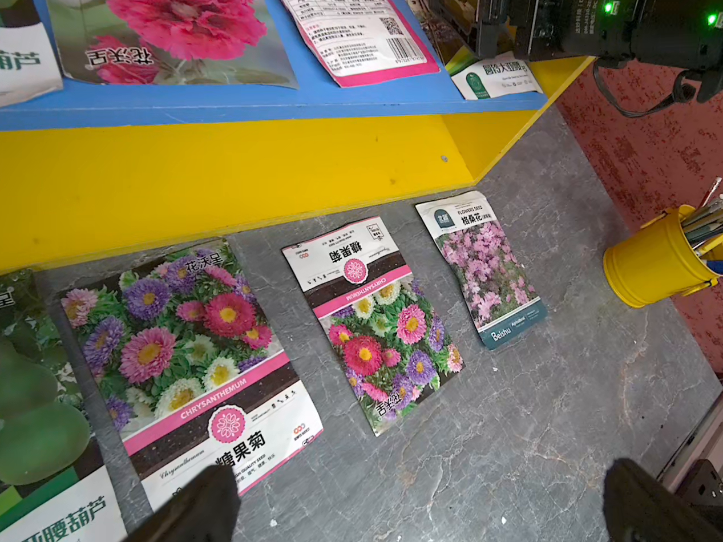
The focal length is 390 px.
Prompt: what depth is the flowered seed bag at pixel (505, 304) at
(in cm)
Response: around 43.2 cm

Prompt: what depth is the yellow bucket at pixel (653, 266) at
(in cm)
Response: around 49.9 cm

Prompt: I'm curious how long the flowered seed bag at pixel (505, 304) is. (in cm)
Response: around 16.8 cm

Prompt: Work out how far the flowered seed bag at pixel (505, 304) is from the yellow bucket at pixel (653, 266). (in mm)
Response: around 221 mm

